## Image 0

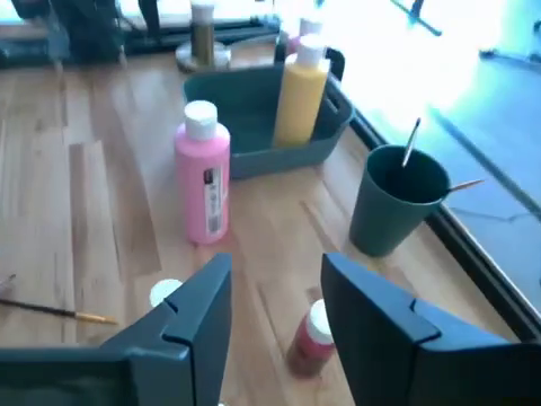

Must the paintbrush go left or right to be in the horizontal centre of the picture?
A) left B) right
B

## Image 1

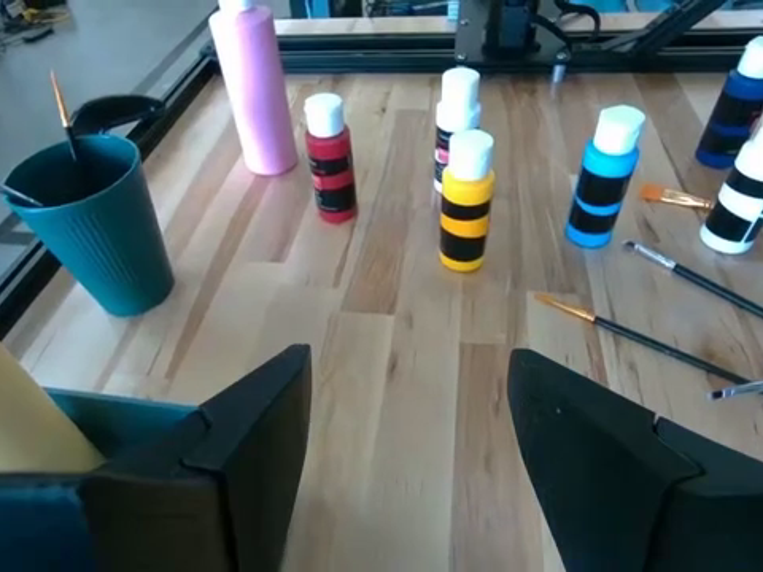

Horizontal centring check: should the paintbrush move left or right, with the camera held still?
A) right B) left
B

